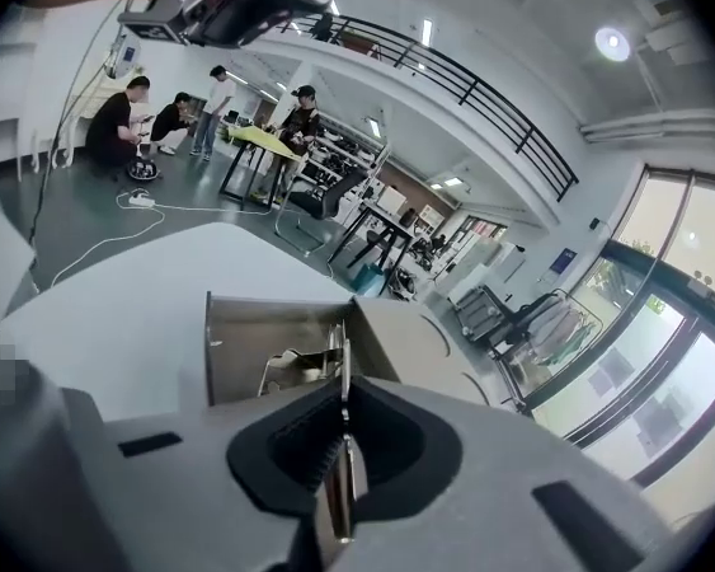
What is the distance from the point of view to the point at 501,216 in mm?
4252

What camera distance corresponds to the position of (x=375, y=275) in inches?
69.71

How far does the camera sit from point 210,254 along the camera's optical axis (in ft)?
0.648

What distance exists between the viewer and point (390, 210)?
2.172 meters

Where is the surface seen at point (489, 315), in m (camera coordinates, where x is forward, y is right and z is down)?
(2.630, 2.040, 0.464)

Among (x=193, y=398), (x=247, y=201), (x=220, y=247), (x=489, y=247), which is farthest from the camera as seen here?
(x=489, y=247)

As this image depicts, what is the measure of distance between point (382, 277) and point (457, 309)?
2.381 m

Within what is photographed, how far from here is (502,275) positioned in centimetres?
317.9

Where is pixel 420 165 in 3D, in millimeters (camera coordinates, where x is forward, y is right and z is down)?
(4915, 1883, -3492)

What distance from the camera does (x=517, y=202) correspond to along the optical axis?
3.181m

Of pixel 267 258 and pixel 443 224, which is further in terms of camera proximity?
pixel 443 224

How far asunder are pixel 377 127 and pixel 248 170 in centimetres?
330.6

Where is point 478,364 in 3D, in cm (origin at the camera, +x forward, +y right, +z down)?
(226.0, 163.2, 105.3)

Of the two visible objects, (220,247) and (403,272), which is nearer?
(220,247)

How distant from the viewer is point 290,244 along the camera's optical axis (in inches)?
72.52

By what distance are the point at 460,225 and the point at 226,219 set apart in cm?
579.4

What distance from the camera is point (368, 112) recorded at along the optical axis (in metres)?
3.861

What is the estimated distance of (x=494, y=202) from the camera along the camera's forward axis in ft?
14.216

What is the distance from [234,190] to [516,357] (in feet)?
16.070

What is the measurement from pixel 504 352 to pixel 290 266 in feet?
12.000

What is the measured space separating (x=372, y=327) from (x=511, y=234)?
5.076 meters

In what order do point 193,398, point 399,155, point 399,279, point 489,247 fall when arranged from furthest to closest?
point 399,155
point 489,247
point 399,279
point 193,398

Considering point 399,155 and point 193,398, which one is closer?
point 193,398
